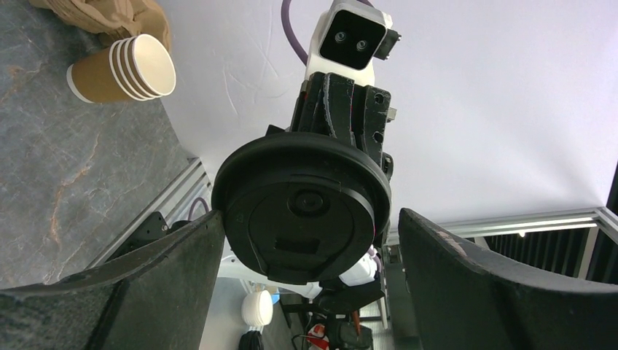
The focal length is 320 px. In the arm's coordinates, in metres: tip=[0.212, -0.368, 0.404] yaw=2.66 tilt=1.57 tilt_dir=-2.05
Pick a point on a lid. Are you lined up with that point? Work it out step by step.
Lid: at (306, 211)
Spot straight below the gripper: (310, 215)
Error right in the picture ≈ -0.007 m
Error up in the picture ≈ -0.002 m
Picture right, in the arm's axes = (cos(yaw), sin(yaw)) = (cos(2.66), sin(2.66)) = (-0.886, 0.463)
Picture up, in the arm's axes = (-sin(yaw), cos(yaw)) = (-0.463, -0.886)
Move = error right × picture right + error up × picture up = -0.007 × (-0.886, 0.463) + (-0.002) × (-0.463, -0.886) = (0.007, -0.001) m
New position = tip + move = (0.212, -0.368) + (0.007, -0.001) = (0.219, -0.369) m
Distance to move = √(0.007² + (-0.001)²) = 0.007 m
Lined up (within 0.02 m)? 0.007 < 0.02, so yes
